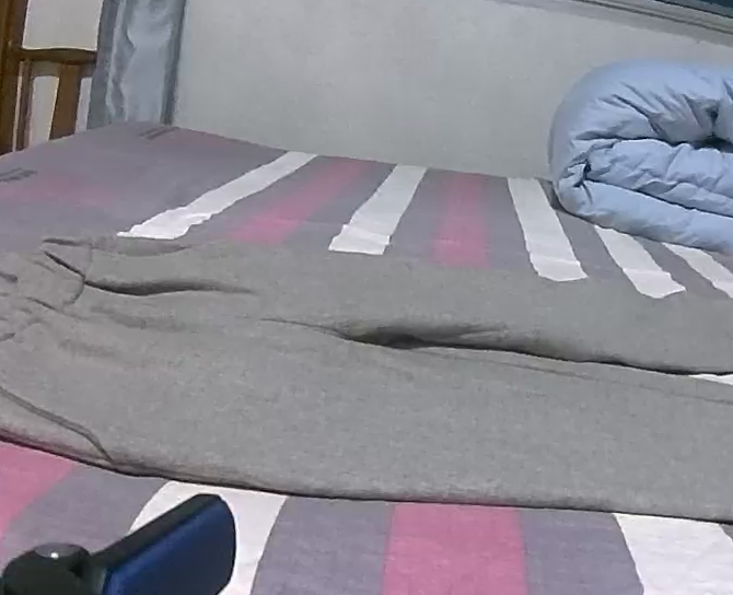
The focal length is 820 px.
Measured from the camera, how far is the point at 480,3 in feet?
6.144

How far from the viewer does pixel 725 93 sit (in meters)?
1.026

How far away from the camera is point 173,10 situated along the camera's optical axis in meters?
1.821

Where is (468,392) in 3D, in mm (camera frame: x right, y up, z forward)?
(63, -59, 503)

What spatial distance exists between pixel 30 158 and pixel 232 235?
47.1 cm

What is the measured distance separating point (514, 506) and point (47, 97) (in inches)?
74.75

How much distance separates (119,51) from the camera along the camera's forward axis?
1.803m

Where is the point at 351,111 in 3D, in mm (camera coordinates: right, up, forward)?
(-43, 451, 1945)

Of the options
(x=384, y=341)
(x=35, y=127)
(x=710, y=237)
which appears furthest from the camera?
(x=35, y=127)

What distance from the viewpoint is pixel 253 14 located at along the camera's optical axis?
74.76 inches

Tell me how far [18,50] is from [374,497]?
1.932m

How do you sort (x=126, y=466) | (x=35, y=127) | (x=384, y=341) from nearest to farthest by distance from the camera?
1. (x=126, y=466)
2. (x=384, y=341)
3. (x=35, y=127)

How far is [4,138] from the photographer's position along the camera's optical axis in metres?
1.958

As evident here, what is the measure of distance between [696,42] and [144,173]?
4.769ft

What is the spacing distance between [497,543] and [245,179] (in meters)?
0.879

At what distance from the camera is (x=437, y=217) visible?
103.0 centimetres

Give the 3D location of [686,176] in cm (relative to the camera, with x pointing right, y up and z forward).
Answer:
(43.9, 17.1, 105.7)

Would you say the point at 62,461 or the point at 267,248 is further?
the point at 267,248

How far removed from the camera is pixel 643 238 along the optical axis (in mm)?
1038

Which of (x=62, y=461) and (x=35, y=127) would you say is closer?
(x=62, y=461)

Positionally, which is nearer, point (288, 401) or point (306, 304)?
point (288, 401)

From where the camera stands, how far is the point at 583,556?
0.335 meters

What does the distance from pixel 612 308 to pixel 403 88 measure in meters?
1.340
